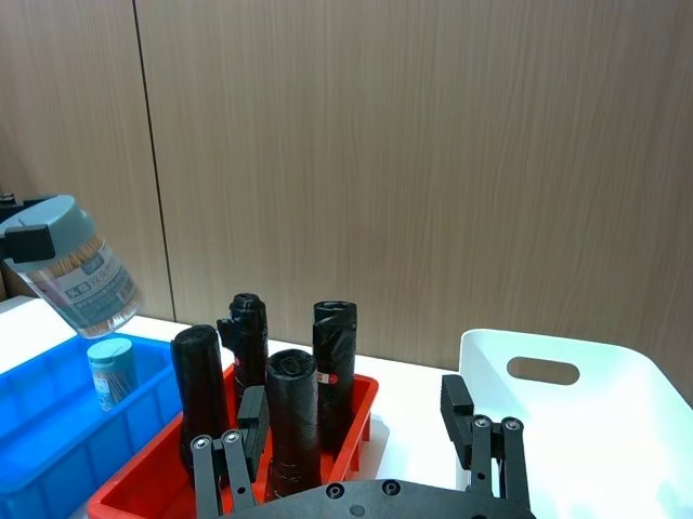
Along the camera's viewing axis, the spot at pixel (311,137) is 59.2 centimeters out.
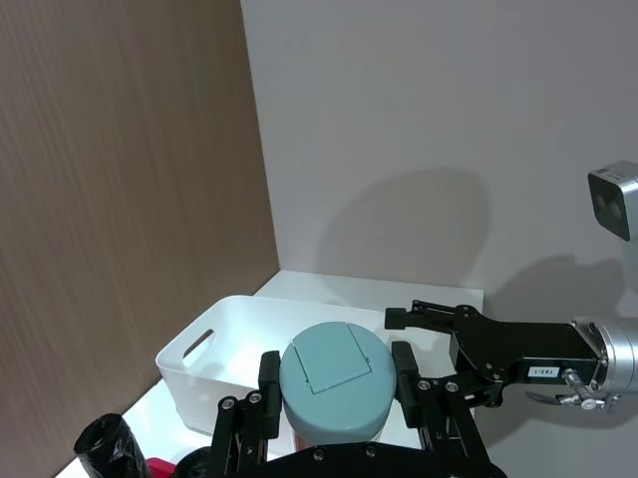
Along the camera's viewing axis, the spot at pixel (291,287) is 90.1 centimeters out.
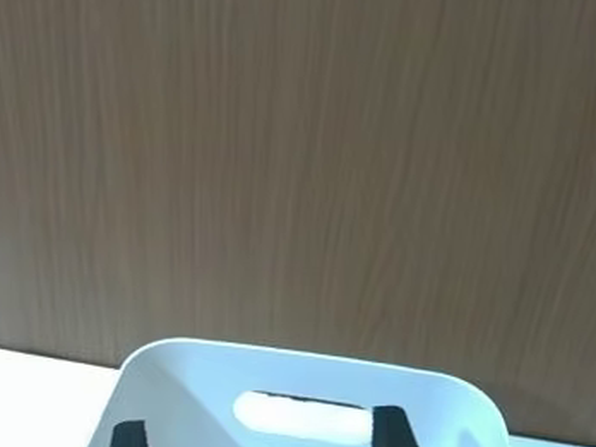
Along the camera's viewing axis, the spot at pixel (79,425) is 45.5 centimeters out.
